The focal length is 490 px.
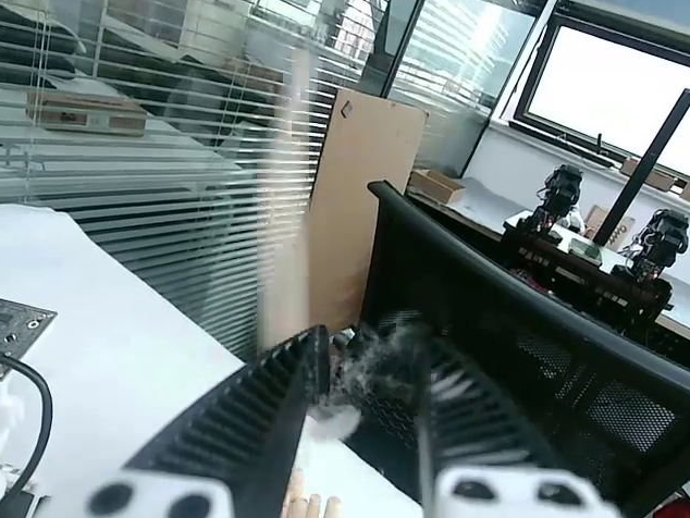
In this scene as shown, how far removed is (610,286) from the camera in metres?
1.063

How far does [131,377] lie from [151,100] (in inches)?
19.04

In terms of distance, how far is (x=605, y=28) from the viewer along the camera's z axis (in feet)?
6.114

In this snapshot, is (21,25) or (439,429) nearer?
(439,429)

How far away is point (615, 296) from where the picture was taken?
106.6 cm

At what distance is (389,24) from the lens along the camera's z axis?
1147 mm

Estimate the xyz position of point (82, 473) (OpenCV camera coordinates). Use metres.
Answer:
(-0.185, 0.152, 0.351)

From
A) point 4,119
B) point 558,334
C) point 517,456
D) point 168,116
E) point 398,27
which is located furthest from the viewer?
point 398,27

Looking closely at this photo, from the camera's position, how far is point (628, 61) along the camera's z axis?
1.870 meters

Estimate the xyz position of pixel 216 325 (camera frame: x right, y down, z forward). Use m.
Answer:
(-0.290, 0.151, 1.111)

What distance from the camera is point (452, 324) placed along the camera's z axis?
0.578m

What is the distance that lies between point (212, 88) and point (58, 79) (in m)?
0.251

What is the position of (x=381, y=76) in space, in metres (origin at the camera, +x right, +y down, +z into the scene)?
(0.090, -0.450, 1.213)

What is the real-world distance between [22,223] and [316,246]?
58.5cm

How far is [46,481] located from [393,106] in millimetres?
1017

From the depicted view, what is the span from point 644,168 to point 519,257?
1.439ft

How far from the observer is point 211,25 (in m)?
0.787

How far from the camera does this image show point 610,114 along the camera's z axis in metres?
1.941

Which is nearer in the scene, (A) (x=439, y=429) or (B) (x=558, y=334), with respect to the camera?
(A) (x=439, y=429)

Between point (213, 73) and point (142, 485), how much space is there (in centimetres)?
85.1

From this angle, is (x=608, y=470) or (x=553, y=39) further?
(x=553, y=39)

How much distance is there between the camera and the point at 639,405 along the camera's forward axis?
44.9cm

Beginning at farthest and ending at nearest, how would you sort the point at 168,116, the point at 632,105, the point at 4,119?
the point at 632,105 → the point at 168,116 → the point at 4,119
